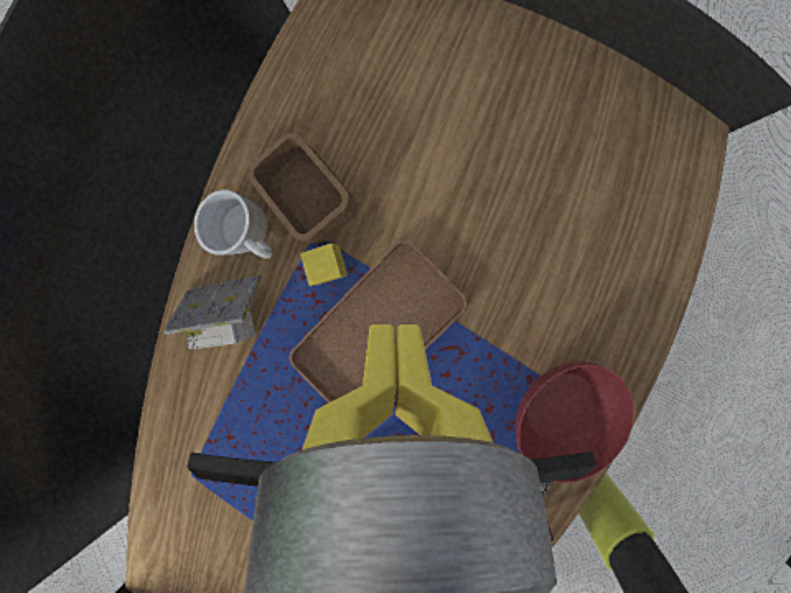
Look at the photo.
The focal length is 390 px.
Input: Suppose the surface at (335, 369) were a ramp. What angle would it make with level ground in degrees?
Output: 0°.
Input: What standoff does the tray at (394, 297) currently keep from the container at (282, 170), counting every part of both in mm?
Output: 60 millimetres.
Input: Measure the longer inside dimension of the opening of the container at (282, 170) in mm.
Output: 102 millimetres.
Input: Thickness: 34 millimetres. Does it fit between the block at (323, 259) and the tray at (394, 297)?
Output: Nope.
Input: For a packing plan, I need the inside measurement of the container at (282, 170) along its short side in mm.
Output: 63 millimetres.
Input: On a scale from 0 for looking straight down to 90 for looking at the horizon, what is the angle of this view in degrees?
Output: 7°.
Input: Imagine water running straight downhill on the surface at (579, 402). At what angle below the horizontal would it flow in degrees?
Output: 0°.
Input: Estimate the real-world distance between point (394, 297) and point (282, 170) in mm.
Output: 211 millimetres.
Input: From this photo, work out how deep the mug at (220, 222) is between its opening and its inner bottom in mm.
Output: 56 millimetres.
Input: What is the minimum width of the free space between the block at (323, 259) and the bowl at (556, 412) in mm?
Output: 243 millimetres.
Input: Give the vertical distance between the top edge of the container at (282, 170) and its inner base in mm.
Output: 50 millimetres.
